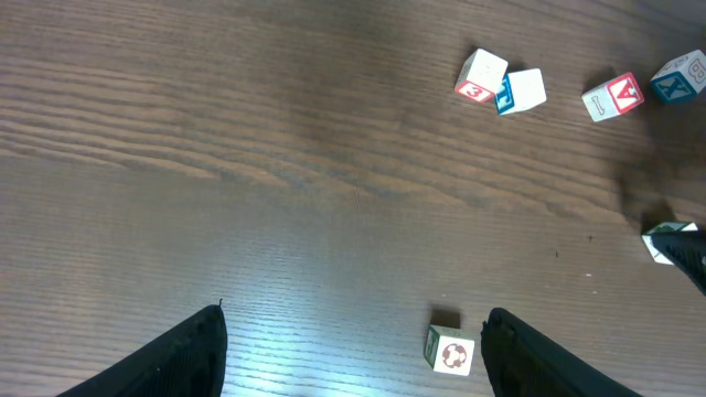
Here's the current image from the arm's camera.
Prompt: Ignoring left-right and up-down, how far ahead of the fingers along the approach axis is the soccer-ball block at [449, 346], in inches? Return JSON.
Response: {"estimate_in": 5.4}

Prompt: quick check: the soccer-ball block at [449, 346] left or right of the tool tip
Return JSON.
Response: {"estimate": "right"}

